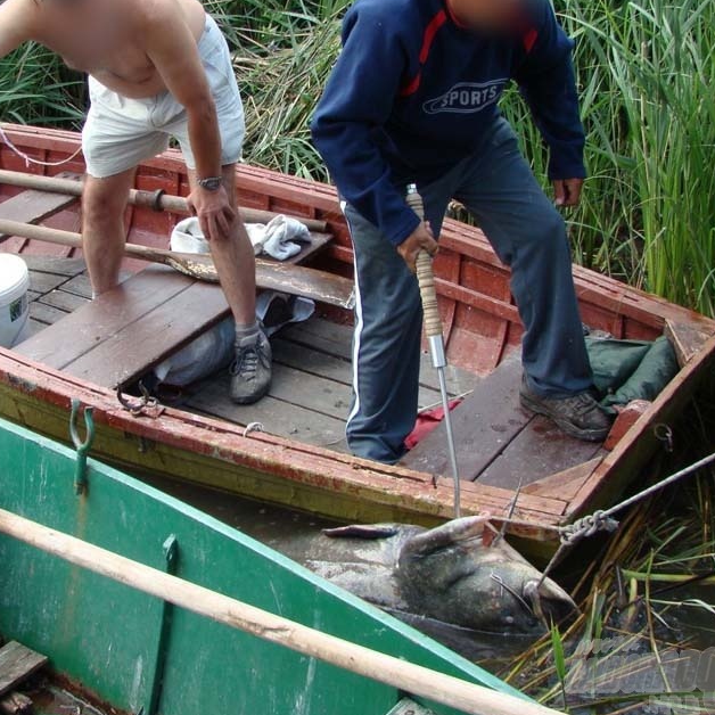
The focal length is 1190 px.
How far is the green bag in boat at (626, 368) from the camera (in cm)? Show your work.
Opposite edges: (590, 367), (679, 367)
Physical size ≈ 28.6 cm
Size in the image = 679 - 590 = 89 px
Depth = focal length × physical size / size in the image = 1190 × 28.6 / 89 = 382.4 cm
